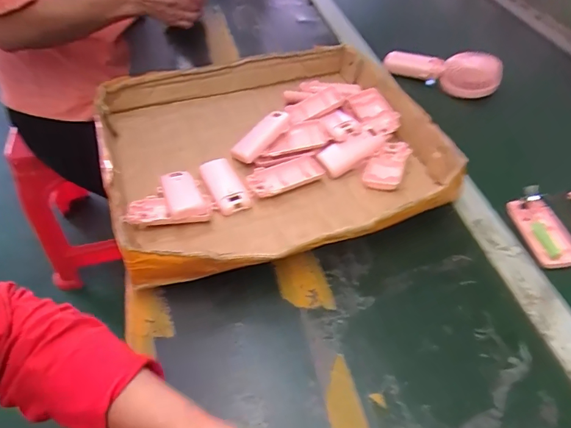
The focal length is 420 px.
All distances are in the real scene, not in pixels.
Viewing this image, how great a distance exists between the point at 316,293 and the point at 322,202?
12.4cm

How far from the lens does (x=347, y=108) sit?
61.2 cm

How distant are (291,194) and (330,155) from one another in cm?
8.2

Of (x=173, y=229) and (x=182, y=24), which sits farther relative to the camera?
(x=182, y=24)

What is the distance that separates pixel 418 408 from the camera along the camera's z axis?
37.6 cm

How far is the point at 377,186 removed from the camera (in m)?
0.524

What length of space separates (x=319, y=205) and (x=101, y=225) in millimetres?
1256

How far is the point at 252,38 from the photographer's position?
0.779m

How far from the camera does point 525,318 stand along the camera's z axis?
42.4 centimetres

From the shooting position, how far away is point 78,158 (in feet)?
2.879

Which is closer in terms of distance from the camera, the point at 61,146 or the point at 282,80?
the point at 282,80

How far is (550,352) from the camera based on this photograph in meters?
0.402

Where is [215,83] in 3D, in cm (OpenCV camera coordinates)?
(-10.8, -20.1, 64.5)

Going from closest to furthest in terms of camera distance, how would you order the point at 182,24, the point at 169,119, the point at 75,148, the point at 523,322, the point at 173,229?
the point at 523,322 < the point at 173,229 < the point at 169,119 < the point at 182,24 < the point at 75,148

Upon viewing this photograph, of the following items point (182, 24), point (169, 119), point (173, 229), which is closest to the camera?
point (173, 229)

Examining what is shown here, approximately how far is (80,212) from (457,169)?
1367 mm

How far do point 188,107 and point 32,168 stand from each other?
0.500m

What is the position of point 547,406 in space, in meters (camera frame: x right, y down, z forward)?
(0.231, 0.170, 0.371)

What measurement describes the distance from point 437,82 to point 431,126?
0.216 metres

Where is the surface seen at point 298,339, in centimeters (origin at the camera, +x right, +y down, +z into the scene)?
(1.2, 12.4, 41.5)

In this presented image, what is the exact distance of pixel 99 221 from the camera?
5.006 feet

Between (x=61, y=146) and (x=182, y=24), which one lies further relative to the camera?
(x=61, y=146)

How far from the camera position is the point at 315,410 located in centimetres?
37.1
